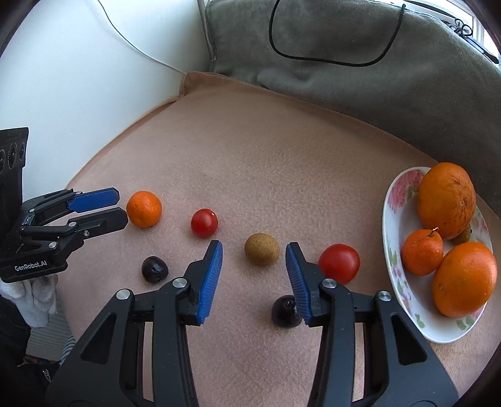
Prompt: Which way does the smooth orange seen at [143, 208] slide in the picture if it's pulled toward the tan round fruit seen at [261, 248], right or left?
A: right B: left
Response: A

Prompt: Put a dot at the midpoint of the smooth orange seen at [143, 208] and the tan round fruit seen at [261, 248]: is the smooth orange seen at [143, 208] to the dot's right or left?
A: right B: left
Response: B

Prompt: Placing a thin print of this photo face down on a lightbox and looking down through the paper, which side would the flowered plate seen at [400, 221] appear on: left or right?
A: left B: right
Response: A

Prompt: Suppose the picture is rotated 270 degrees clockwise. Is the flowered plate seen at [400, 221] then in the top or bottom half?
A: bottom B: top
Response: B

